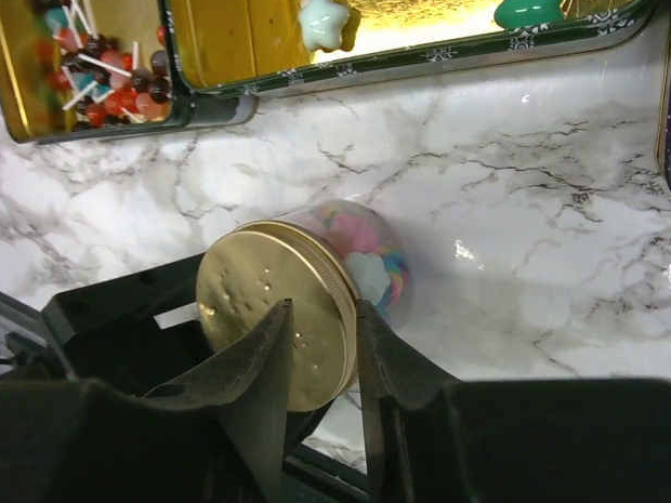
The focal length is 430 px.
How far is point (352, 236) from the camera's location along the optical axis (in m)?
0.185

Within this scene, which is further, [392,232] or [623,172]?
[392,232]

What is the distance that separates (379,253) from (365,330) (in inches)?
3.11

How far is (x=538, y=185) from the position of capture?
169mm

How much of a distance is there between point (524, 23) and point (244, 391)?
14.7 centimetres

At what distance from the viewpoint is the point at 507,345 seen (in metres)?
0.193

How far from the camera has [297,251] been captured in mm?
159

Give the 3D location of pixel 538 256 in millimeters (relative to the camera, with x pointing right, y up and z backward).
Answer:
(85, -2, -176)

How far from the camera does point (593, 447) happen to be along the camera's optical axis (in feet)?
0.101

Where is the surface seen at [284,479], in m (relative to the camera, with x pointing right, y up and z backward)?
(-0.038, -0.171, -0.314)

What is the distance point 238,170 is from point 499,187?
0.149 metres

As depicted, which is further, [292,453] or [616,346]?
[292,453]

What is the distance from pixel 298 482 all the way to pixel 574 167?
0.903ft

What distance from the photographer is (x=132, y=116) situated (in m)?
0.268

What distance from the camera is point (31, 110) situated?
29.2cm

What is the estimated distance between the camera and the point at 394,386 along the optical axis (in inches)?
2.99

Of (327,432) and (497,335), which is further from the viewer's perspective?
(327,432)
